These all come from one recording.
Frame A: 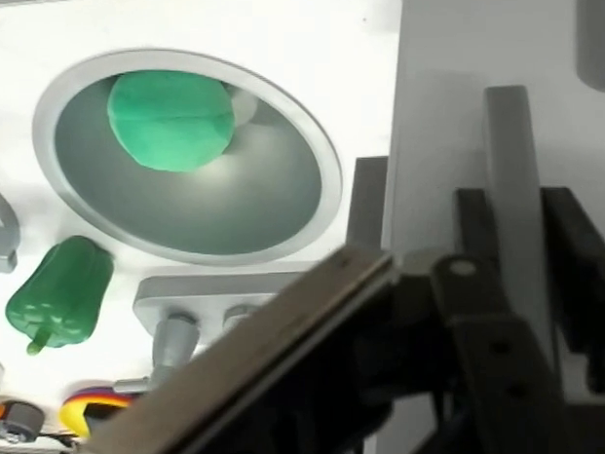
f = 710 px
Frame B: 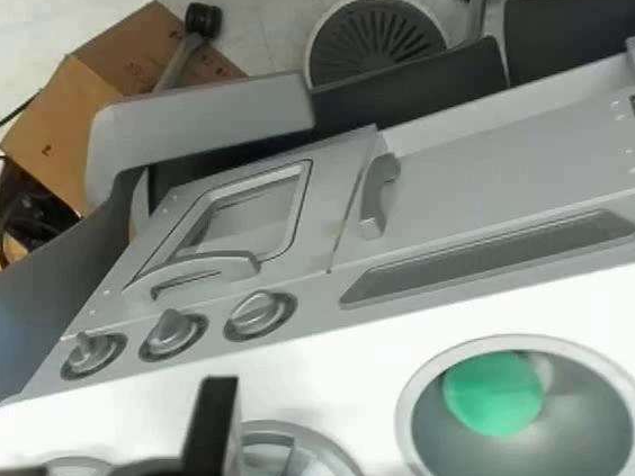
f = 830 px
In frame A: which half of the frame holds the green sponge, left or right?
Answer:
left
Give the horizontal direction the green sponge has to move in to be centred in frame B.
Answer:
left
